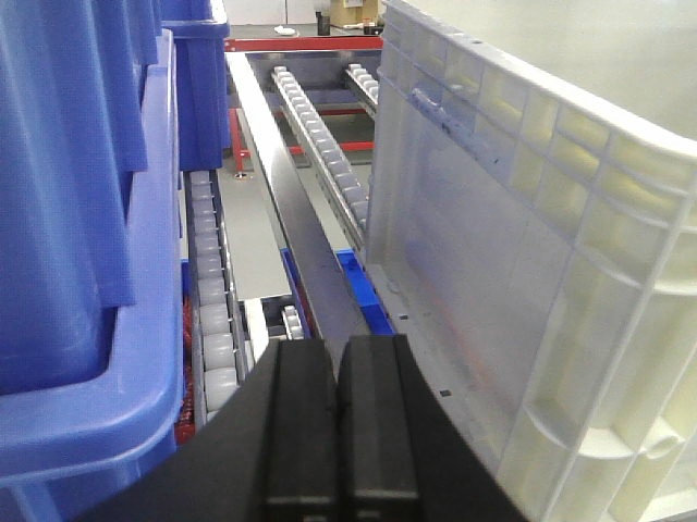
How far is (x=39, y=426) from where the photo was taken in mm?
128

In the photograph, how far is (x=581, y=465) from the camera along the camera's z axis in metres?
0.23

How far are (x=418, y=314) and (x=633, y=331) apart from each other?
0.20 metres

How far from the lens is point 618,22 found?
1.296 feet

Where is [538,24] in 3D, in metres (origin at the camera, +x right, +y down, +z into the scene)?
(0.137, -0.144, 0.366)

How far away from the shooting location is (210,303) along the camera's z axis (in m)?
0.48

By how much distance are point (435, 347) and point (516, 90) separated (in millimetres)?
187

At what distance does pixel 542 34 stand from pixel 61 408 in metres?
0.37

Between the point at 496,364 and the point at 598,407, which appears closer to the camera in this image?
the point at 598,407

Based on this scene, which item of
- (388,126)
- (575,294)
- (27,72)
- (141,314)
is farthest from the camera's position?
(388,126)

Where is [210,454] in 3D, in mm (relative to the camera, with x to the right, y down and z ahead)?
(-18, 31, 77)

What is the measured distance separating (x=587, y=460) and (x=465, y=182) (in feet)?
0.45

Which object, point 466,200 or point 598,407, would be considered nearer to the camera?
point 598,407

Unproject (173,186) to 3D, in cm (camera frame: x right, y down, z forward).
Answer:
(-6.9, -2.2, 22.9)

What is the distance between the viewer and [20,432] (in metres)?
0.14

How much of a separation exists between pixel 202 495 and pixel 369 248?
0.38 metres

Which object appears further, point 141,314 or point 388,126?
point 388,126

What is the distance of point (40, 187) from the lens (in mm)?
111

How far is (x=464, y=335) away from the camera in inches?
12.13

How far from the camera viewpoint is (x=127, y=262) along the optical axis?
0.487 ft

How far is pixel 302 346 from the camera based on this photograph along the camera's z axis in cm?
11.0

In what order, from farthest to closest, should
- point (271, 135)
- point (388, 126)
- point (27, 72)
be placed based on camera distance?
point (271, 135) > point (388, 126) > point (27, 72)

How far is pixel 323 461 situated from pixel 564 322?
16.2cm
